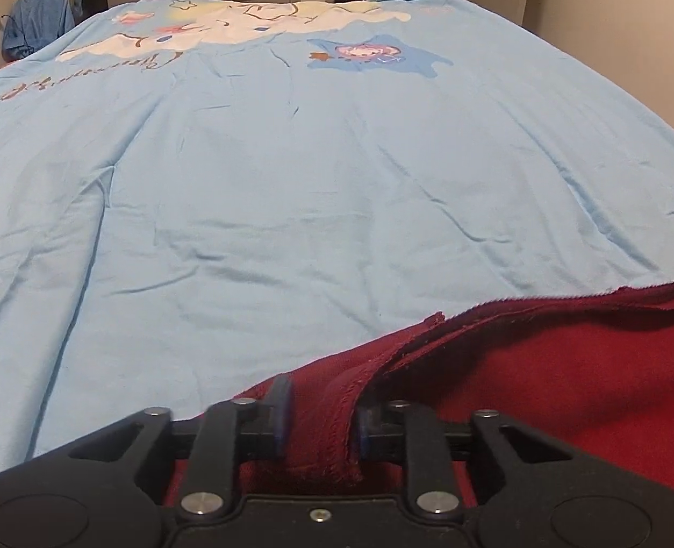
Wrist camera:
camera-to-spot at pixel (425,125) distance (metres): 0.417
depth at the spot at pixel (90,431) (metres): 0.161
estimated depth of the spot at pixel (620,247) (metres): 0.300
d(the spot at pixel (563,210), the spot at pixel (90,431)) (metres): 0.392
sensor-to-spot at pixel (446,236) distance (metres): 0.288
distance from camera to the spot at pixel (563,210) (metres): 0.324
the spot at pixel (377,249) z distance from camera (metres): 0.274
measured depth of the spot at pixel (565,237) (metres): 0.296
